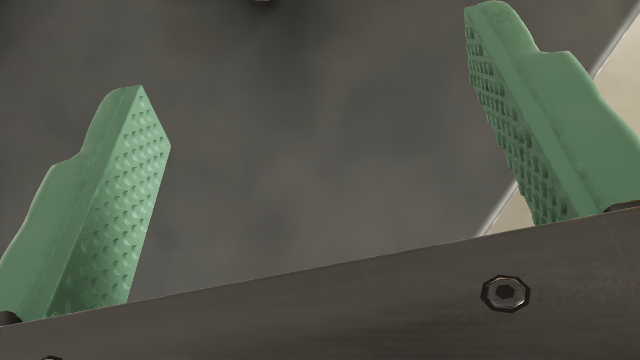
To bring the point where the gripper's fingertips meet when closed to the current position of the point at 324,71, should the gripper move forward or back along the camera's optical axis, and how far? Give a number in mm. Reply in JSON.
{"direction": "forward", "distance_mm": 122}

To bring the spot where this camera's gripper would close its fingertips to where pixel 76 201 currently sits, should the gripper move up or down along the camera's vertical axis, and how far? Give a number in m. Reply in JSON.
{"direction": "down", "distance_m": 0.029}

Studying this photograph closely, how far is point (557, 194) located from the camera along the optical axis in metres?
0.09

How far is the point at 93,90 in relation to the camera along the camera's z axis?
286mm

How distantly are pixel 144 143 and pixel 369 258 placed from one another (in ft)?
0.30

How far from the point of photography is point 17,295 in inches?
3.79

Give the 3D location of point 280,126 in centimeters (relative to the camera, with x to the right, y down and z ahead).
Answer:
(-1.8, -2.5, 27.5)

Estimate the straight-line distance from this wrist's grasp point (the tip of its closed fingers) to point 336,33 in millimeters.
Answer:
128

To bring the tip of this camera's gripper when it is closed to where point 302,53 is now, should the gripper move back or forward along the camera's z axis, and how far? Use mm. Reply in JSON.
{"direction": "forward", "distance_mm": 123}

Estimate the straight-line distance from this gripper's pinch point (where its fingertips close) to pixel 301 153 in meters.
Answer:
0.12

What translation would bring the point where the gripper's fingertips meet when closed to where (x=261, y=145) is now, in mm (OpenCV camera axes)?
(-24, 9, 126)

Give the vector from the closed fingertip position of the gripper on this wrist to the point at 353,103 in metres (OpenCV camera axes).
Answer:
(0.019, -0.010, 0.120)

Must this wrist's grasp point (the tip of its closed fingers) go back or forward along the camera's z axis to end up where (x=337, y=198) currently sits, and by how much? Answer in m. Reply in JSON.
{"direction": "forward", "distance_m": 0.123}

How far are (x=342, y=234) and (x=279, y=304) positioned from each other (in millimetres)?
209

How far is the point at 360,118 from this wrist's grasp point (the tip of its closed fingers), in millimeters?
122

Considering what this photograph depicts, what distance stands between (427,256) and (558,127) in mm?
44

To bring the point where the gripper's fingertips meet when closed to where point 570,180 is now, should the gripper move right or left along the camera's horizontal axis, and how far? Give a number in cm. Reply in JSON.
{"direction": "right", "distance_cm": 4.0}

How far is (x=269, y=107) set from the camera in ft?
0.91

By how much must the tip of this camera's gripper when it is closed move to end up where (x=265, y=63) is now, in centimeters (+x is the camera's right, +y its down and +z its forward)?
(-2.2, -2.9, 12.5)

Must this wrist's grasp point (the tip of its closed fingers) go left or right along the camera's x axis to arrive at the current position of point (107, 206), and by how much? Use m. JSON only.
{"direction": "left", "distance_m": 0.039}
